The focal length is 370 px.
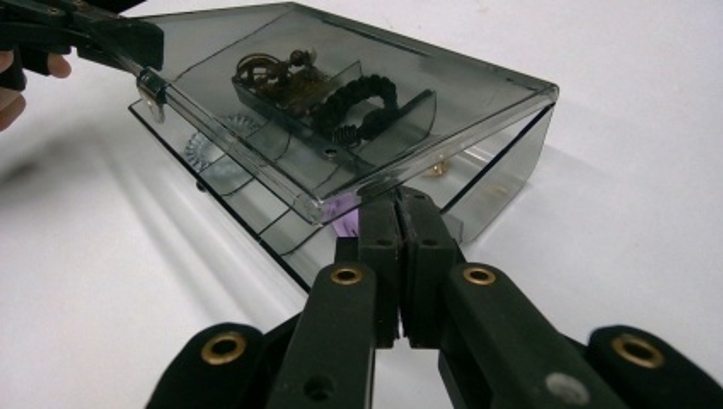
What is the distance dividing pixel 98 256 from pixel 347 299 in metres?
0.195

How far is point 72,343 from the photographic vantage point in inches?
6.67

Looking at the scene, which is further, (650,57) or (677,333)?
(650,57)

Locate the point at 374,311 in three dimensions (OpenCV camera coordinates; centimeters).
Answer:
(0.2, 1.8, 6.3)

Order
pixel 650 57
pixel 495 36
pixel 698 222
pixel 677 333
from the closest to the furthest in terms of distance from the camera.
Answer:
pixel 677 333
pixel 698 222
pixel 650 57
pixel 495 36

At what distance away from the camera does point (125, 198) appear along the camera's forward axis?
22.5 cm

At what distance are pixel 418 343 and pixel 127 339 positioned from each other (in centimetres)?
14.8

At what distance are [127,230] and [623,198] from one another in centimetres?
25.5

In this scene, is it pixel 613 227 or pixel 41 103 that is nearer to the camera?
pixel 613 227

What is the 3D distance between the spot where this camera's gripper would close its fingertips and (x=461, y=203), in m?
0.032

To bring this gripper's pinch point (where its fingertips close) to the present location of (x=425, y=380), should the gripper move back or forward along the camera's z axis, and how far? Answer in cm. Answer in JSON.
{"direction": "forward", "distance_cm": 2.2}

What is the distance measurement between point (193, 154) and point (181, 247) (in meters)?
0.070

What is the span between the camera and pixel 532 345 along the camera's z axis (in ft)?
0.176

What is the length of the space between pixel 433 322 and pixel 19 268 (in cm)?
24.1

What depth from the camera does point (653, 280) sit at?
14.2cm

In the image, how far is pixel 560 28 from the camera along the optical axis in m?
0.258

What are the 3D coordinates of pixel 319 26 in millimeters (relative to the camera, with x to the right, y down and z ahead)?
(-25, -107, 221)

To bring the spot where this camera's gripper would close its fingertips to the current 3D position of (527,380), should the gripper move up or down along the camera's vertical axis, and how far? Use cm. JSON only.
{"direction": "down", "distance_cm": 1.6}

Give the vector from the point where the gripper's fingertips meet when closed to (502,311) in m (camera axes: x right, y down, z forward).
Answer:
(0.015, 0.011, -0.051)

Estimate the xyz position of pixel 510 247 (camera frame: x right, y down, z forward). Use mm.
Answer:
(65, 19, 161)

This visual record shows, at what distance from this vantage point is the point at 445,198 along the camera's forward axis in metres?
0.181

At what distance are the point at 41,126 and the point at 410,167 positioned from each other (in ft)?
1.088

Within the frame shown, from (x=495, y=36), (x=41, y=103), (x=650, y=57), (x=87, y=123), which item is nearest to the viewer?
(x=650, y=57)

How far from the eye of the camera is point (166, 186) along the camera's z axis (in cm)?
22.5

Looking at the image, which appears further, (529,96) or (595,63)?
(595,63)

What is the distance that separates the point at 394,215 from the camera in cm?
9.5

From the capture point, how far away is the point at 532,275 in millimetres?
151
